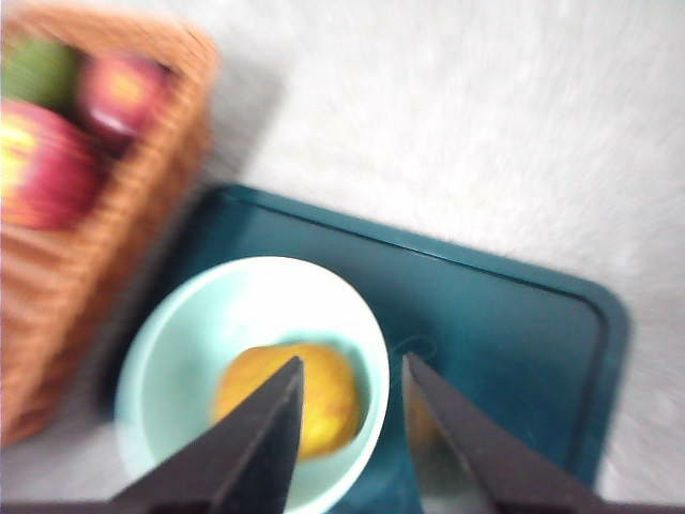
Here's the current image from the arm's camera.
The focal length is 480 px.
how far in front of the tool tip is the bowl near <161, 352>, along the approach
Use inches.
about 4.0 in

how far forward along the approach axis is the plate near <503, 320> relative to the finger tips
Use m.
about 0.127 m

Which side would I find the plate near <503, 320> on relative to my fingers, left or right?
right

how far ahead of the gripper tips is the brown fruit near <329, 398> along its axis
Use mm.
about 79 mm

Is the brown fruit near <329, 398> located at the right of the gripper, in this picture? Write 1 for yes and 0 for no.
0

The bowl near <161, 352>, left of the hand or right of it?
left

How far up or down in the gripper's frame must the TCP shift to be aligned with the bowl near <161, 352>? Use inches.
down by 2.3 in

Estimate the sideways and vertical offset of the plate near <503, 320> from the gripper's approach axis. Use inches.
right by 3.2 in, down by 2.2 in

